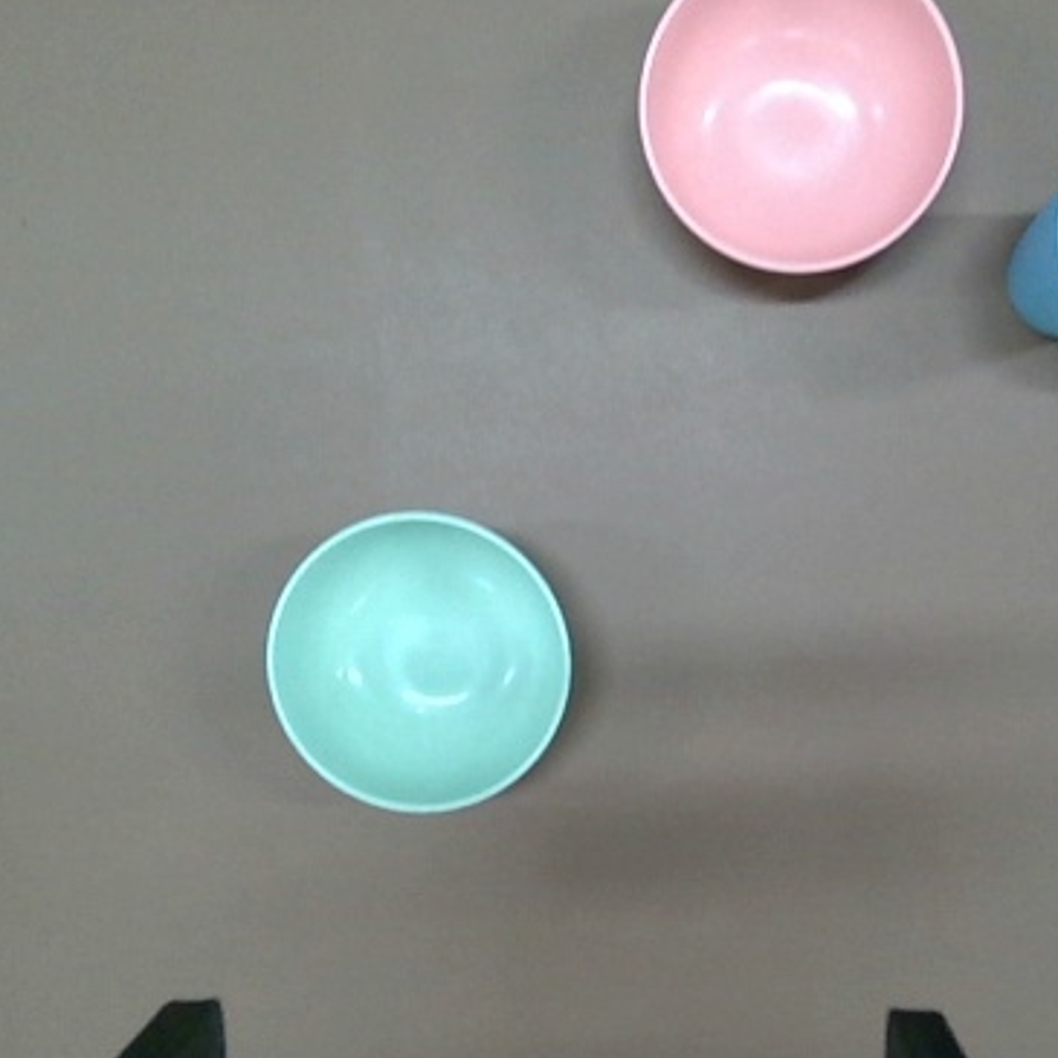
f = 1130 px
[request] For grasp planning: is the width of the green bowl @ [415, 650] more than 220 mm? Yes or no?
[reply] No.
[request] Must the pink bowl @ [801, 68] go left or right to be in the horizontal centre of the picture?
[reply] Left.
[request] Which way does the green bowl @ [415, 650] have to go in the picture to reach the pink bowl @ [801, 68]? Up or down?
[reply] Up.
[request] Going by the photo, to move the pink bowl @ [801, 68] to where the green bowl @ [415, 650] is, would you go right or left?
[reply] Left.
